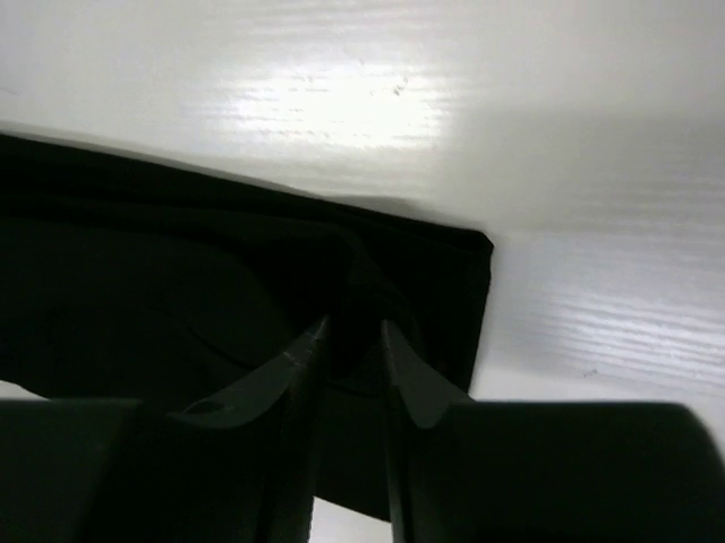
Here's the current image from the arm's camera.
Please report the distance between the lens and the point at (530, 27).
1. 7 cm
2. 14 cm
3. 30 cm
2. 14 cm
closest to cam between the point at (228, 465) and the point at (637, 170)?
1. the point at (228, 465)
2. the point at (637, 170)
1. the point at (228, 465)
Relative to the camera, is the point at (92, 160) farther off than the point at (420, 136)?
1. Yes
2. No
1. Yes
Judging from the image, how far is the point at (637, 170) from the point at (681, 197)?
1. 2 cm
2. 3 cm
1. 2 cm
Say whether the point at (681, 197) is located less than 30 cm from the camera that shot this.
1. No
2. Yes
2. Yes
Can you tell how far the point at (304, 54) is from the camera?
1. 8 cm
2. 75 cm
3. 35 cm
4. 17 cm
4. 17 cm
